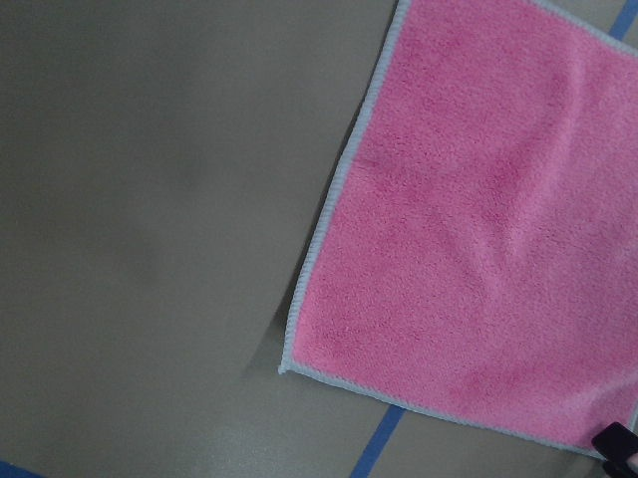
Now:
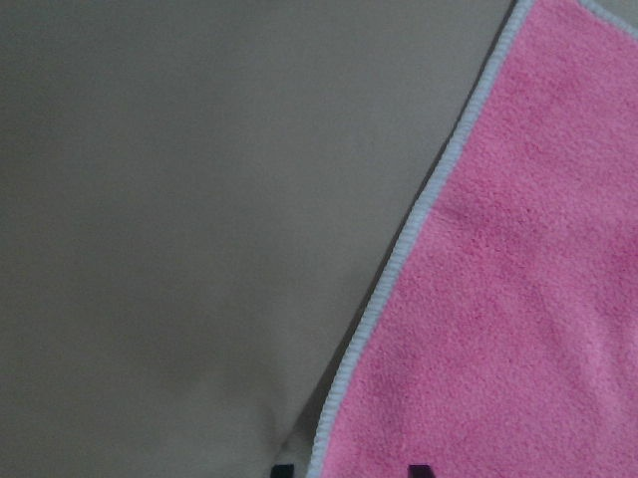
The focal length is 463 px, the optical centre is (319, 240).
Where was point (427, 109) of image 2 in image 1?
[341, 82]
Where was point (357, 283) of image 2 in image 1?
[302, 223]
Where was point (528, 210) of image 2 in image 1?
[425, 153]
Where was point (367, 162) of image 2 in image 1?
[299, 132]
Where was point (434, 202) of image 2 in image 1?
[354, 156]
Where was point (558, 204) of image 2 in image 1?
[449, 143]
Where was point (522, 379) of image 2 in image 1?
[428, 274]
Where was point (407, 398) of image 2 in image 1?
[347, 297]
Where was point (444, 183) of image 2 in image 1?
[360, 140]
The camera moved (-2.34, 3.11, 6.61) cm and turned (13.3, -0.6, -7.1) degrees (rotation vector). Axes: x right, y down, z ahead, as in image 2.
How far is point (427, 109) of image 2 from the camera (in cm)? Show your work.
Match in image 1: (341, 82)
Lens distortion: small
Without the rotation = (341, 82) rotated by (-13.3, 0.6, 7.1) degrees = (357, 199)
Disparity in y = 199 - 109 = 90 px
Pixels from centre = 199 - 240 = -41 px
Depth = (focal length * move down - pixels from centre * move ahead) / disparity = (463 * 3.11 - (-41) * 6.61) / 90 = (1439.93 - (-271.01)) / 90 = 1710.94 / 90 = 19.0 cm
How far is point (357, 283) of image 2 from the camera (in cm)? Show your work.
Match in image 1: (302, 223)
Lens distortion: small
Without the rotation = (302, 223) rotated by (-13.3, 0.6, 7.1) degrees = (302, 330)
Disparity in x = 302 - 357 = -55 px
Pixels from centre = 302 - 319 = -17 px
Depth = (focal length * move right - pixels from centre * move ahead) / disparity = (463 * (-2.34) - (-17) * 6.61) / (-55) = (-1083.42 - (-112.37)) / (-55) = -971.05 / (-55) = 17.7 cm
